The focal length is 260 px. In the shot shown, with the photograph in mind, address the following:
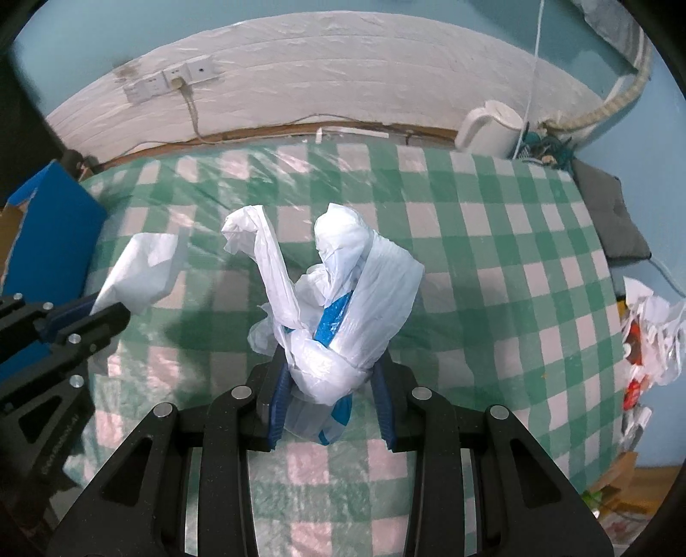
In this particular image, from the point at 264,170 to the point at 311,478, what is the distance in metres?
0.272

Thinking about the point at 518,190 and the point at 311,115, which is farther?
the point at 311,115

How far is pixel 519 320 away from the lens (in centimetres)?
20.1

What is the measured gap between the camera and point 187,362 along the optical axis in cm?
18.5

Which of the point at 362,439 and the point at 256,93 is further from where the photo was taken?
the point at 256,93

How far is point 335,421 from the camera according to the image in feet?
0.386

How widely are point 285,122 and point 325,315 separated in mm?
837

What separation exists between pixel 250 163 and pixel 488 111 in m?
0.615

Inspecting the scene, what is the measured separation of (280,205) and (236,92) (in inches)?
25.90

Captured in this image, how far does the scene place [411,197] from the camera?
237 millimetres

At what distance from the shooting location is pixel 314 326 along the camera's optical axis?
3.84 inches

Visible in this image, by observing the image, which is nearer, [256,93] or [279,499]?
[279,499]

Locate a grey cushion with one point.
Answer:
(613,214)

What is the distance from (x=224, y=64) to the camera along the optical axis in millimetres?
508

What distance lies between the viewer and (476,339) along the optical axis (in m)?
0.199

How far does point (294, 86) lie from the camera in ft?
2.005

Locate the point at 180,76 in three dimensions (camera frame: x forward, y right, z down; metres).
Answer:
(0.510, -0.442, -0.589)

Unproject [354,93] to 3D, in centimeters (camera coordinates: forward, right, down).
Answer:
(63.5, 6.9, -54.0)
